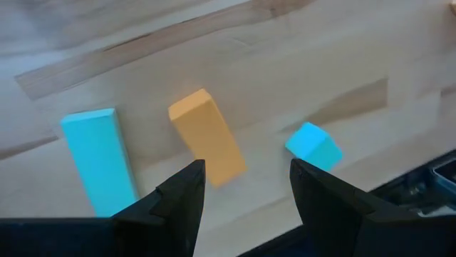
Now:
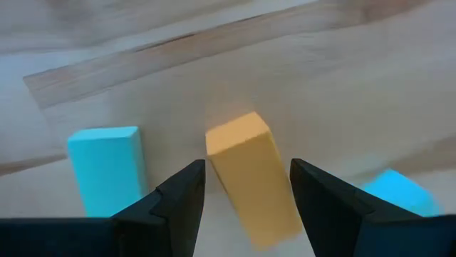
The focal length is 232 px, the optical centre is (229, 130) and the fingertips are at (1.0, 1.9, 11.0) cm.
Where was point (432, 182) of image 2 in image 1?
[337, 129]
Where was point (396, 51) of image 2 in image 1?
[297, 36]
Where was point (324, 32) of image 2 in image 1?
[244, 27]
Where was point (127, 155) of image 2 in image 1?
[110, 129]
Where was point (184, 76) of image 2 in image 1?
[146, 65]
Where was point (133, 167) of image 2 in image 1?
[116, 136]
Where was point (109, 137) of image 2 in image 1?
[95, 116]
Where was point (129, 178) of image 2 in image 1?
[114, 145]
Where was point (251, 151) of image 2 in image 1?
[201, 113]
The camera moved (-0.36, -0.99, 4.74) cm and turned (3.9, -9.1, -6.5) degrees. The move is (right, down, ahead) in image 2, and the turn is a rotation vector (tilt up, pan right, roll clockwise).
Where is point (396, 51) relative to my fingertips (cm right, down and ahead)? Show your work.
Same point in image 1: (297, 36)
Lens distortion: small
Corrected for the turn = (297, 36) rotated by (-3.9, 9.1, 6.5) degrees = (347, 59)
Parallax in x = 347 − 396 = -49 px
Pixels from centre = 347 − 229 = 118 px
Depth = (focal length × move right − pixels from centre × move ahead) ÷ parallax = (232 × (-0.36) − 118 × 4.74) ÷ (-49) = (-83.52 − 559.32) ÷ (-49) = -642.84 ÷ (-49) = 13.1 cm
Right of the camera ≈ 9.6 cm
Down from the camera ≈ -4.6 cm
From the fingertips = (right, down, depth) − fingertips = (9.6, -4.6, 13.1) − (1.0, 1.9, 11.0) = (8.6, -6.5, 2.1) cm
Between the fingers? no
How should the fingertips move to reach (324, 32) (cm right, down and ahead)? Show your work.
Same point in image 1: (244, 27)
Lens distortion: small
Corrected for the turn = (244, 27) rotated by (-3.9, 9.1, 6.5) degrees = (292, 47)
Parallax in x = 292 − 324 = -32 px
Pixels from centre = 292 − 229 = 63 px
Depth = (focal length × move right − pixels from centre × move ahead) ÷ parallax = (232 × (-0.36) − 63 × 4.74) ÷ (-32) = (-83.52 − 298.62) ÷ (-32) = -382.14 ÷ (-32) = 11.9 cm
Right of the camera = (x − centre x) × depth ÷ focal length = (324 − 229) × 11.9 ÷ 232 = 4.9 cm
Down from the camera = (y − centre y) × depth ÷ focal length = (32 − 130) × 11.9 ÷ 232 = -5.0 cm
From the fingertips = (right, down, depth) − fingertips = (4.9, -5.0, 11.9) − (1.0, 1.9, 11.0) = (3.9, -6.9, 0.9) cm
Between the fingers? no
